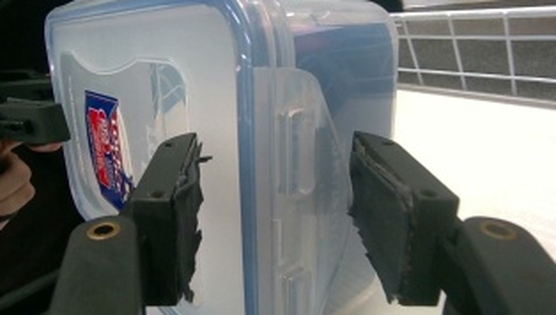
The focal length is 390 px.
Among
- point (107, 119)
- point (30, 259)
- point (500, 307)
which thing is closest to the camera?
point (500, 307)

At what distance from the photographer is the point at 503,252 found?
6.7 centimetres

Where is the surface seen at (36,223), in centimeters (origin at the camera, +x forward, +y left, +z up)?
(116.6, 77.5, -21.4)

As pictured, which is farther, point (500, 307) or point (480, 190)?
point (480, 190)

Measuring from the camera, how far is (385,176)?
9.0cm

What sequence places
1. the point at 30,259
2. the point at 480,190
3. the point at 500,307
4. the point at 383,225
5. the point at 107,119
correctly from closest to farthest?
the point at 500,307 → the point at 383,225 → the point at 107,119 → the point at 480,190 → the point at 30,259

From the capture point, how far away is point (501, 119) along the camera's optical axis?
0.459 meters

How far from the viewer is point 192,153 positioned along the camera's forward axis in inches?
3.76

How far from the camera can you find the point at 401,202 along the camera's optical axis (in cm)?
8.1

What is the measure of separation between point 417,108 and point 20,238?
47.40 inches

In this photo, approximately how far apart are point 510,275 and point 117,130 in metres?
0.187

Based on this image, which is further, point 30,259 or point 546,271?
point 30,259

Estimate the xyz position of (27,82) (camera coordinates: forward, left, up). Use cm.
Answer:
(25.9, 18.2, 5.4)

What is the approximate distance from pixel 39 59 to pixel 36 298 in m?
1.228

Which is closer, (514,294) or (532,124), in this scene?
(514,294)

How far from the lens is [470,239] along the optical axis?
0.070 m

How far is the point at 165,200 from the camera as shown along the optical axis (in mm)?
73

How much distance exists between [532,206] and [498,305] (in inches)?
14.77

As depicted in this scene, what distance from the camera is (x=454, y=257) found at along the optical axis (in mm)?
73

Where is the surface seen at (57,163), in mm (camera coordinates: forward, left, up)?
(1189, 720, -21)

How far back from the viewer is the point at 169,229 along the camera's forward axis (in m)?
0.074

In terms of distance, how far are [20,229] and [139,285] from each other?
1.347m
